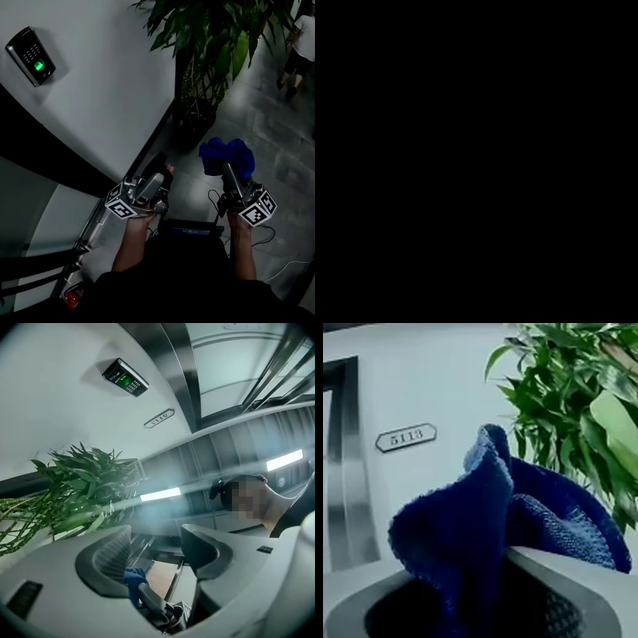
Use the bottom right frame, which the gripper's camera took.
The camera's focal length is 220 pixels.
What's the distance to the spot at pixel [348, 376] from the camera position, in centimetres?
It's 108.6 centimetres away.
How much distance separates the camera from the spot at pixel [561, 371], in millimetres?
548 millimetres from the camera.
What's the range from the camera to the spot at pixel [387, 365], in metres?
About 1.213 metres.
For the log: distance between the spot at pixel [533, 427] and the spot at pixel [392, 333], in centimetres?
About 156.7 centimetres apart.
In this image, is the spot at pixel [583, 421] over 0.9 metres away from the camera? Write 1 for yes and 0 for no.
0
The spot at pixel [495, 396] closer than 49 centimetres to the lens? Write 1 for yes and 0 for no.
0
